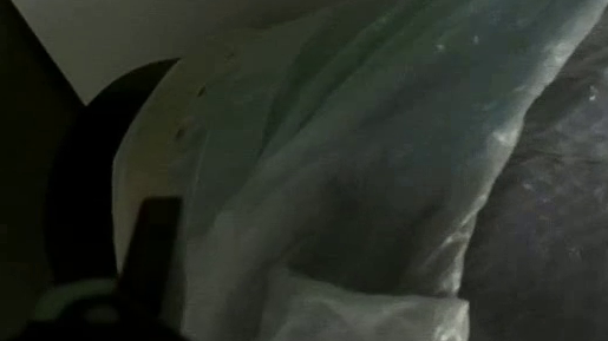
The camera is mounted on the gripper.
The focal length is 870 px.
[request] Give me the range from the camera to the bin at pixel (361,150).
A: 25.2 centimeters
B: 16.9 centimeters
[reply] A
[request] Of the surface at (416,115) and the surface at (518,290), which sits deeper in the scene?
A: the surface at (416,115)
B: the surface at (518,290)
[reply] B
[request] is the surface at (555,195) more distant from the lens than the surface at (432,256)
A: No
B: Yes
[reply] B
